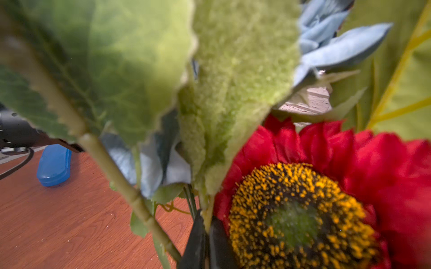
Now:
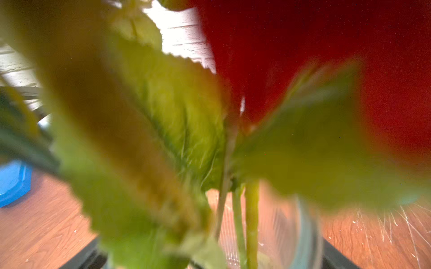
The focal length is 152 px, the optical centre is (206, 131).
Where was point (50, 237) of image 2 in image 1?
[86, 226]
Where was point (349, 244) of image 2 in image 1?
out of view
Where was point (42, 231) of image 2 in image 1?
[79, 218]
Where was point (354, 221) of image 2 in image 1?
out of view
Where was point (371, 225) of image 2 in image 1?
out of view
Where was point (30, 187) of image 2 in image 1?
[69, 174]
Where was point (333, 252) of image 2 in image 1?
moved
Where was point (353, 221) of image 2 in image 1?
out of view
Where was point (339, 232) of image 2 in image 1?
out of view
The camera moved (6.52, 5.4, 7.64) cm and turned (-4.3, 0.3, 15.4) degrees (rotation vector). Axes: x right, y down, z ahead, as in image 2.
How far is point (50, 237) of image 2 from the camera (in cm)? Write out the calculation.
In image 1: (86, 226)
Lens distortion: small, but non-square pixels can throw off triangulation
Depth ~ 25.1 cm
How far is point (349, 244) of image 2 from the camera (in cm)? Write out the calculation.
In image 1: out of view, so can't triangulate
Depth ~ 19.8 cm
